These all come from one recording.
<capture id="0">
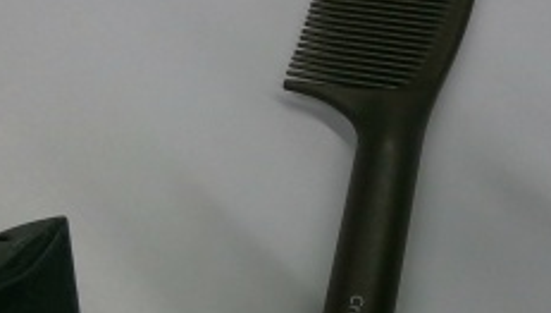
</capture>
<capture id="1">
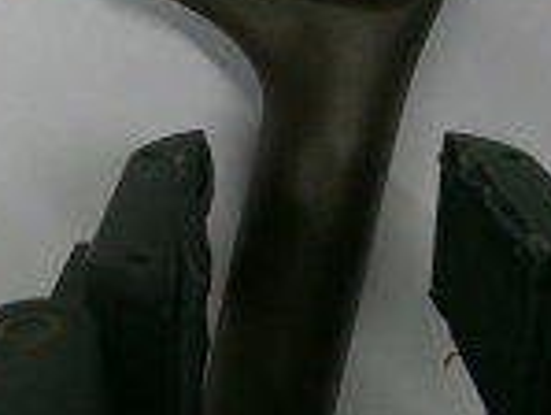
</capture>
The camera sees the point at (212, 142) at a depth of 116 millimeters.
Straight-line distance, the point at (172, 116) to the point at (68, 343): 55 millimeters.
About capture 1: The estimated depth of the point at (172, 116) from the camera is 114 millimeters.
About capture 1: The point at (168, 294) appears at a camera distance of 69 millimeters.
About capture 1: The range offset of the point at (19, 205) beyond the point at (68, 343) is 48 millimeters.
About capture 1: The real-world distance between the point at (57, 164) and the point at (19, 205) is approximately 8 millimeters.
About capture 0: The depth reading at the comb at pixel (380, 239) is 134 millimeters.
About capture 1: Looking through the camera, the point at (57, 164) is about 113 millimeters away.
